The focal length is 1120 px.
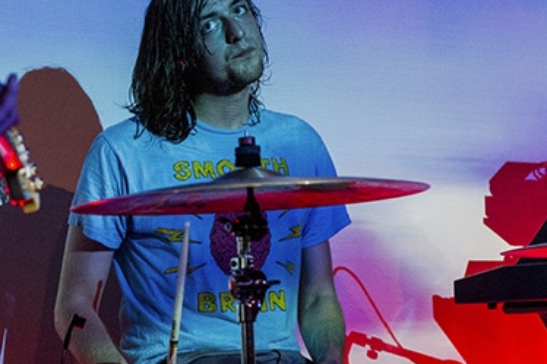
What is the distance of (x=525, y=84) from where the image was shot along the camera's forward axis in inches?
153

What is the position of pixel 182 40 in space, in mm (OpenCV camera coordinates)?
(-266, -413, 3244)

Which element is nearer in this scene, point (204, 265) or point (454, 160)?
point (204, 265)

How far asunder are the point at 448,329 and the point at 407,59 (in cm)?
90

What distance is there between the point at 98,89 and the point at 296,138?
604mm

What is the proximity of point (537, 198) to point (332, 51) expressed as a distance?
93 cm

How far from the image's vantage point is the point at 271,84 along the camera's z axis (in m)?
3.46

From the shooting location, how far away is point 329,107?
11.6 ft

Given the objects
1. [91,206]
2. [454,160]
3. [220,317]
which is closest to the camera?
[91,206]

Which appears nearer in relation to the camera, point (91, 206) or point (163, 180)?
point (91, 206)

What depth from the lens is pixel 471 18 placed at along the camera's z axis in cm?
382

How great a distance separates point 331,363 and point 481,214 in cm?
113

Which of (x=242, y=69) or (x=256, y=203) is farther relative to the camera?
(x=242, y=69)

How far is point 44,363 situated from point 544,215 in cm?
181

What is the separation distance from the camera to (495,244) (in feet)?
12.4

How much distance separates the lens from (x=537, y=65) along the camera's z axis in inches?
154

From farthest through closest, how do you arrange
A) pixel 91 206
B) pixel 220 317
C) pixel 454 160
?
pixel 454 160, pixel 220 317, pixel 91 206

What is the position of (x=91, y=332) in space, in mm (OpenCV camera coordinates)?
(-454, 376, 2774)

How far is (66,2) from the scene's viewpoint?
10.5 feet

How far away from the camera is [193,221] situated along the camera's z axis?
10.1ft

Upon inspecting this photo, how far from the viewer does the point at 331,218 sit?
3.27 metres

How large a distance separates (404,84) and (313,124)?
1.25ft

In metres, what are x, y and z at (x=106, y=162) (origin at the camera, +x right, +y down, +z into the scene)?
(-0.46, -0.05, 3.06)
